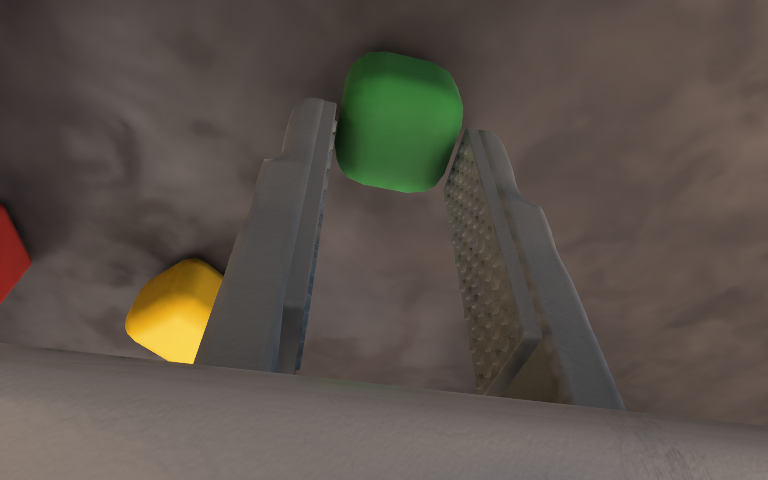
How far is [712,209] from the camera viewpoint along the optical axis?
0.583 ft

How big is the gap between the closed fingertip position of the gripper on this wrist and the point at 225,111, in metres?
0.05

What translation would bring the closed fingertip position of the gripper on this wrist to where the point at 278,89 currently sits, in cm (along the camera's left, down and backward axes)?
(3.5, -1.3, -0.3)

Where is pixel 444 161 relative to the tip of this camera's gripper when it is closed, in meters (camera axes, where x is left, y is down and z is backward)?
(-0.014, 0.013, 0.015)

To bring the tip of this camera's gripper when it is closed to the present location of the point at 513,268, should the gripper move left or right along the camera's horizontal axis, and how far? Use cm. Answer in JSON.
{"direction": "right", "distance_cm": 2.2}

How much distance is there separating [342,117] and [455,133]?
0.098 ft

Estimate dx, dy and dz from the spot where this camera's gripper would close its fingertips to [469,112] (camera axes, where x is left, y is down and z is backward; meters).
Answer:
(-0.025, -0.007, -0.008)

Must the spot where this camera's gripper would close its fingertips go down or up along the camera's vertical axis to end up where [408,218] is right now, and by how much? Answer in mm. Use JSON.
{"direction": "down", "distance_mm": 26}

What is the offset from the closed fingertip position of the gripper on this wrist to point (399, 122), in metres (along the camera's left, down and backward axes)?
(-0.001, 0.005, 0.025)

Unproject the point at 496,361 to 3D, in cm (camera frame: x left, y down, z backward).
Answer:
(-2.0, 2.2, -8.4)

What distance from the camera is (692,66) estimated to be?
0.463 ft

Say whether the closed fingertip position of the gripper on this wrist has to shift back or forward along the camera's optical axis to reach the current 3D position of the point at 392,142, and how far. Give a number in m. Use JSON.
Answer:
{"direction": "back", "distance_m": 0.022}

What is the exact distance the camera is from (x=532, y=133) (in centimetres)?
15.6

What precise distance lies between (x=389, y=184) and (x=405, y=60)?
34 mm

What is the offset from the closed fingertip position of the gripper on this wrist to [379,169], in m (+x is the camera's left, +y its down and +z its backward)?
(0.004, 0.015, 0.017)

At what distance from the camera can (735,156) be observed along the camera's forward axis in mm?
162

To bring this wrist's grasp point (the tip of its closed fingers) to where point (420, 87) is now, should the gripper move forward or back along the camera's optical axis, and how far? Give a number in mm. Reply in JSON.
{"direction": "back", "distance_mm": 25}

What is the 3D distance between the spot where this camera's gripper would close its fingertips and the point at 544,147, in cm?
5.5

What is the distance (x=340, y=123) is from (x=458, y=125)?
0.03 metres

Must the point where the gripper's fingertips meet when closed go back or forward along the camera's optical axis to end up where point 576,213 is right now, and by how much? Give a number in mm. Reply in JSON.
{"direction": "forward", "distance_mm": 36}
